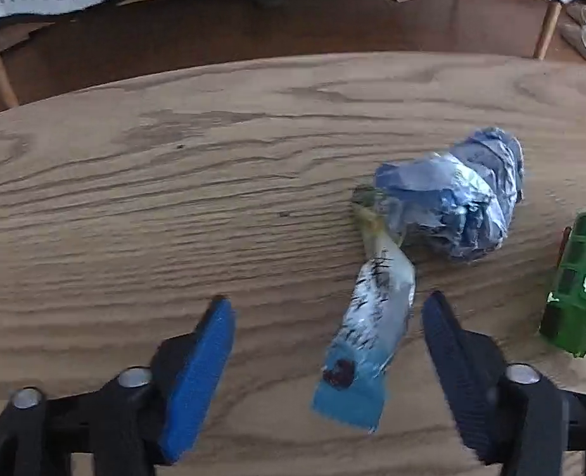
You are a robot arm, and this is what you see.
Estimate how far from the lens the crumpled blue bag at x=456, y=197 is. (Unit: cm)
About 11.4 cm from the camera.

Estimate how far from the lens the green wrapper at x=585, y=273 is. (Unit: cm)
About 10.9 cm from the camera.

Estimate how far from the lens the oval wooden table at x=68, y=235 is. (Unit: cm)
About 15.8 cm from the camera.

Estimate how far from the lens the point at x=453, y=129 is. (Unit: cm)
About 18.8 cm from the camera.

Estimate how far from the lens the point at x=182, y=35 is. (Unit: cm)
About 104.7 cm from the camera.

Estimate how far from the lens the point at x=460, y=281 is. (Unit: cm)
About 14.4 cm from the camera.

